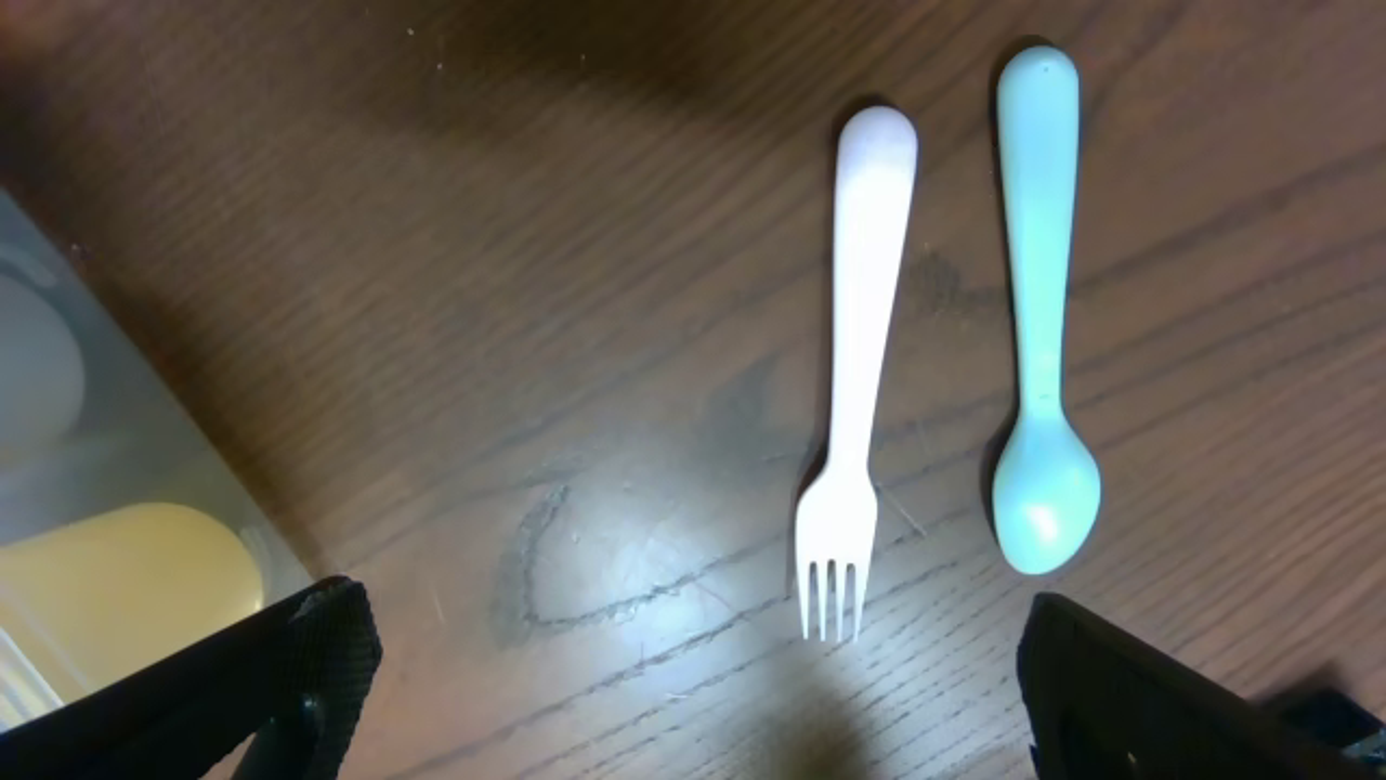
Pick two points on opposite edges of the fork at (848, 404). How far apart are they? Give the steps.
Real size ≈ 16.6 cm
Edges: (822, 640), (883, 106)
Size in the image = √((883 - 822)² + (640 - 106)²) = 537 px
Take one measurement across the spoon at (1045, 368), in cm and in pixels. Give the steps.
Real size ≈ 15.4 cm
Edges: (1045, 46), (1045, 570)
Size in the image = 570 - 46 = 524 px
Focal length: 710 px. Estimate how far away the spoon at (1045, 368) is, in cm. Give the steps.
Distance from the camera = focal length × real size / size in the image = 710 × 15.4 / 524 = 20.9 cm
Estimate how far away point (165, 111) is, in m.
0.195
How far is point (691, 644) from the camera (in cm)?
23.6
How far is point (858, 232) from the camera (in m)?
0.197
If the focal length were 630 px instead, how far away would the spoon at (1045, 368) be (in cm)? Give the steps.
Distance from the camera = focal length × real size / size in the image = 630 × 15.4 / 524 = 18.5 cm
